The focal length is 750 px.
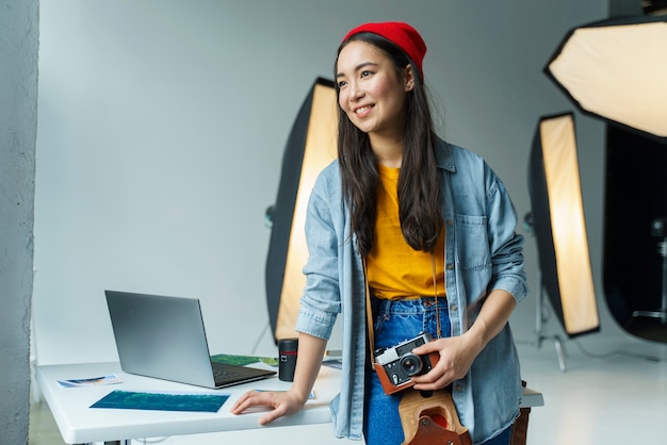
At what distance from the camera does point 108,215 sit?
4.92 metres

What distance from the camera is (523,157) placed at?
6.48 metres

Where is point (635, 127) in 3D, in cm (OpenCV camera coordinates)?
(120, -38, 297)

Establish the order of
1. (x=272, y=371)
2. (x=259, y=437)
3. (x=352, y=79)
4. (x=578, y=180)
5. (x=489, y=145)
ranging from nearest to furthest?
(x=352, y=79), (x=272, y=371), (x=259, y=437), (x=578, y=180), (x=489, y=145)

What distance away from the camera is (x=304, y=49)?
18.4ft

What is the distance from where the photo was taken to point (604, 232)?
22.6 ft

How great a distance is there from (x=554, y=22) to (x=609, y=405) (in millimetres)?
3799

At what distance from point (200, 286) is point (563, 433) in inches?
105

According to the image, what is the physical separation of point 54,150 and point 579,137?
4.55 meters

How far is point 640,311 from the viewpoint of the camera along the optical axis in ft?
22.3

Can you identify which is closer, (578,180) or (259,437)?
(259,437)

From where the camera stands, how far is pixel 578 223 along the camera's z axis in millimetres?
5004

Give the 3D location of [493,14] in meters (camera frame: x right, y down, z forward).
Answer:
(1.38, -1.79, 6.43)

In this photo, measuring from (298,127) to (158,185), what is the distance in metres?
2.01

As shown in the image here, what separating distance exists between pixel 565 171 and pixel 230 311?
8.14 feet

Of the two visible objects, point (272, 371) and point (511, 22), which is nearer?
point (272, 371)

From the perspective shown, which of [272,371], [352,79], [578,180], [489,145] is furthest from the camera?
[489,145]

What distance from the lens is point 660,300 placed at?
6.71m

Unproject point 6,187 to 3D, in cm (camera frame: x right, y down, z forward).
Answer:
(-70, -7, 160)

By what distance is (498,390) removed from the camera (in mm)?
1391

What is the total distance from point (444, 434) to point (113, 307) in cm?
90

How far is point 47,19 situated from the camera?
4.77m
